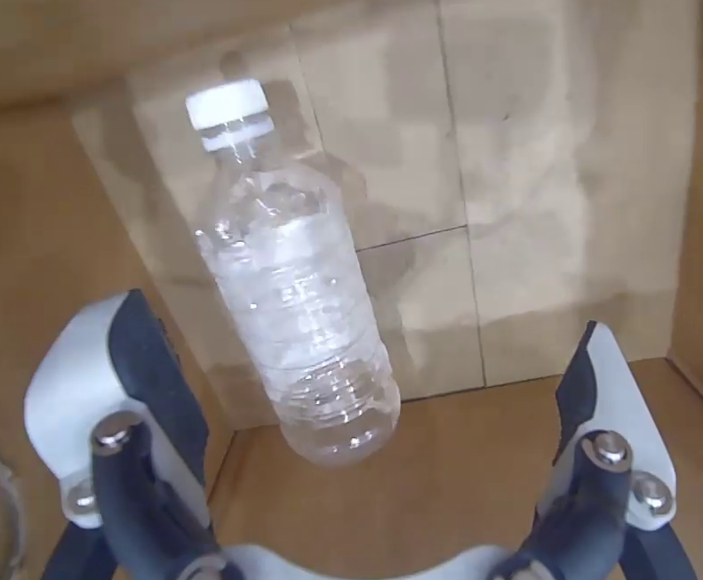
From the lens, the surface at (109,223) is about 22cm away.
From where the picture was taken, the surface at (284,555) is about 21cm away.
The distance from the camera to the surface at (118,142) is 21cm.
From the lens, the surface at (339,177) is about 22cm away.
Measured from the camera, the surface at (371,94) is 20cm away.
The z-distance from the camera to the surface at (610,519) is 6cm.
Along the camera's viewing axis, the surface at (417,165) is 21cm out.
